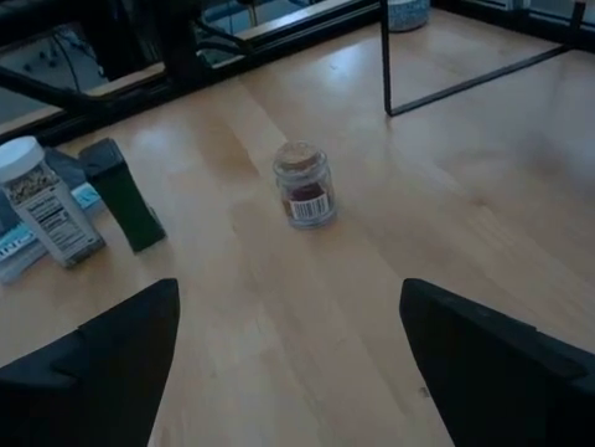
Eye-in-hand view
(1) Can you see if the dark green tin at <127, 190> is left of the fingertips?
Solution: Yes
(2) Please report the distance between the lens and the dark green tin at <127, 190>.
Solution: Roughly 311 millimetres from the viewpoint.
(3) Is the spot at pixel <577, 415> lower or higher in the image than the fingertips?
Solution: In the image, the spot at pixel <577, 415> appears lower than the fingertips.
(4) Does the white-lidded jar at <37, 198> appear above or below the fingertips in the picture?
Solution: The white-lidded jar at <37, 198> appears above the fingertips in the picture.
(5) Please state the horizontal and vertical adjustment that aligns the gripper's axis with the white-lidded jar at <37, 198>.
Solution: Go 178 millimetres to the left and 36 millimetres down.
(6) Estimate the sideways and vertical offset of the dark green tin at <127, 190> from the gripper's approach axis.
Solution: The sideways and vertical offset from the gripper's axis to the dark green tin at <127, 190> is 107 millimetres to the left and 30 millimetres down.
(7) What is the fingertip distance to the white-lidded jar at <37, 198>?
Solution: 273 millimetres in a straight line.
